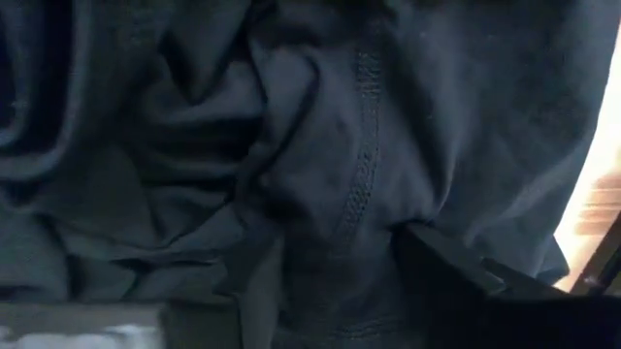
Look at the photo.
The range from the camera to the surface at 76,251 is 9.8 centimetres.
Measured in 3D, the distance from the surface at 469,279 to the surface at 541,77 is 5.9 centimetres.
As the crow flies, the surface at 356,30 to the fabric at 359,194 is 4.1 centimetres.
Between the surface at 163,95 and the surface at 323,309, the distance is 7.9 centimetres.
The estimated depth of the surface at 469,279 from the camera is 6.5 centimetres.
